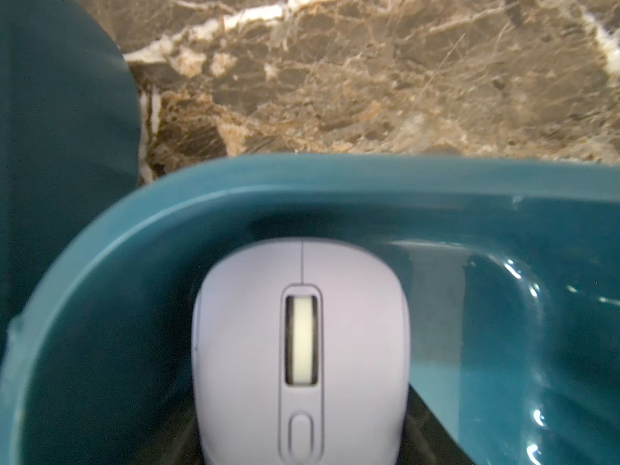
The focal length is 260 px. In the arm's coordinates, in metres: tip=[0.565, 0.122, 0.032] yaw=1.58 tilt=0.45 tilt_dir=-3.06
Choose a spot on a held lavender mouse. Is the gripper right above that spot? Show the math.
Held lavender mouse: pixel (300, 342)
Spot straight below the gripper: (302, 380)
Offset right in the picture: about 0.000 m
Offset up in the picture: about 0.027 m
Picture right, in the arm's axes = (cos(yaw), sin(yaw)) = (cos(1.58), sin(1.58)) = (-0.009, 1.000)
Picture up, in the arm's axes = (-sin(yaw), cos(yaw)) = (-1.000, -0.009)
Move = offset right * picture right + offset up * picture up = 0.000 * (-0.009, 1.000) + 0.027 * (-1.000, -0.009) = (-0.027, 0.000) m
New position = tip + move = (0.565, 0.122) + (-0.027, 0.000) = (0.538, 0.122) m
Length of the move = sqrt((-0.027)^2 + 0.000^2) = 0.027 m
Lined up (within 0.02 m)? 0.027 >= 0.02, so no
